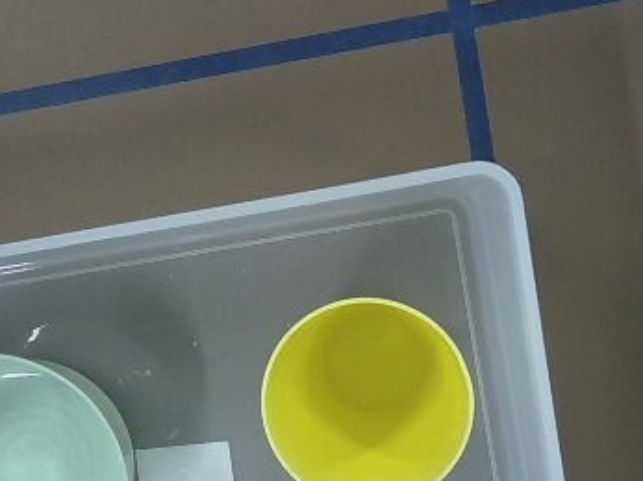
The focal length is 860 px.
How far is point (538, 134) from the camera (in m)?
0.380
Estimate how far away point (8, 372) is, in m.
0.398
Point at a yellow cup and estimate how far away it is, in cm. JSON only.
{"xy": [367, 385], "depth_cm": 38.9}
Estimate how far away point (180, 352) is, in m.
0.399
